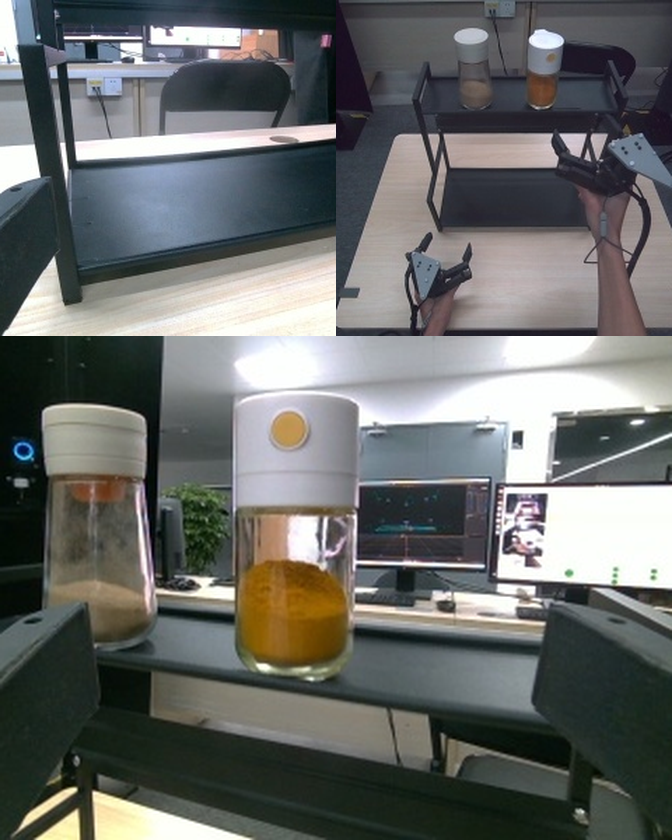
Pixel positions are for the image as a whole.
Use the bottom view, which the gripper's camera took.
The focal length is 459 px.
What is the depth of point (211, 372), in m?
3.996
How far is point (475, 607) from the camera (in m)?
1.585
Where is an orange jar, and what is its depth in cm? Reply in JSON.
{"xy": [297, 547], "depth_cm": 20.4}
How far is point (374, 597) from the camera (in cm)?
178.5
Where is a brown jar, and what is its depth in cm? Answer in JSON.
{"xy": [99, 536], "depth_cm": 25.6}
